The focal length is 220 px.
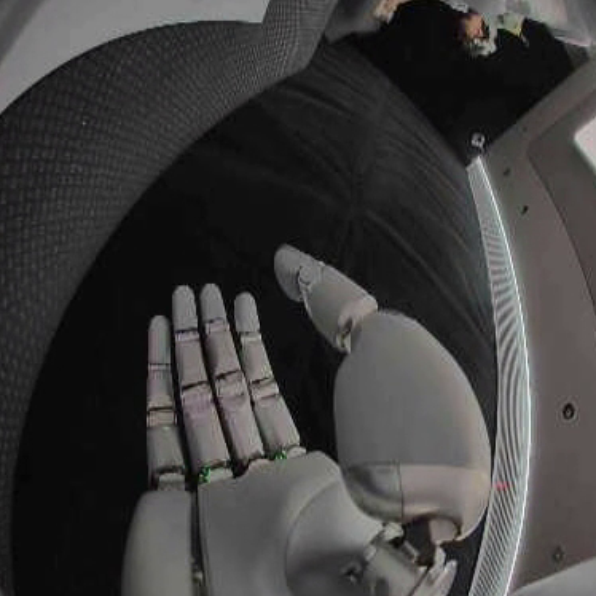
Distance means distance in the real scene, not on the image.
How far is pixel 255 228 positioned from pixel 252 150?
1.073 feet

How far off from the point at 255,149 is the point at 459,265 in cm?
129.0

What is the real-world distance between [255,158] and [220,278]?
460mm

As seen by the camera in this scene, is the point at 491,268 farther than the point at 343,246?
Yes

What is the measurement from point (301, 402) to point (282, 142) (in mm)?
875

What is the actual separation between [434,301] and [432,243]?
0.318m

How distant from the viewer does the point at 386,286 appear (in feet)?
2.855

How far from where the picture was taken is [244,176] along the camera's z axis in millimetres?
783

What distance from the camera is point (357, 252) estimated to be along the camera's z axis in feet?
2.838

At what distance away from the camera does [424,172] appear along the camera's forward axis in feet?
4.326

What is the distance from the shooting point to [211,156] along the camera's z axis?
0.760 metres

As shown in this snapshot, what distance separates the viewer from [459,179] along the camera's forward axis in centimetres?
159.6

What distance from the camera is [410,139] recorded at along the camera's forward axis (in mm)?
1405

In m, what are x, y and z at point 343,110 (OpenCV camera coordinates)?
(0.273, -0.955, 1.175)

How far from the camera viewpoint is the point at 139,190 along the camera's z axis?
22.8cm

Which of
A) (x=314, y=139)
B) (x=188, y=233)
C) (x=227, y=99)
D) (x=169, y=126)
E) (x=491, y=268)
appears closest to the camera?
(x=169, y=126)

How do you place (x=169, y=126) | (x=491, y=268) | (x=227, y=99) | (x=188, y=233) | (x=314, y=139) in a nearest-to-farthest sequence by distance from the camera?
(x=169, y=126) < (x=227, y=99) < (x=188, y=233) < (x=314, y=139) < (x=491, y=268)

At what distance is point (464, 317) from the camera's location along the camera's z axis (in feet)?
3.377

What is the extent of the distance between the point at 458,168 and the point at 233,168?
2149mm

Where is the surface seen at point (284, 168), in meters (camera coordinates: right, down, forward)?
(-0.059, -0.440, 0.862)

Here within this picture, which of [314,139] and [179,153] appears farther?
[314,139]

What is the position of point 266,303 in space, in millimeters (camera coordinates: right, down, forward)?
(-96, 13, 665)
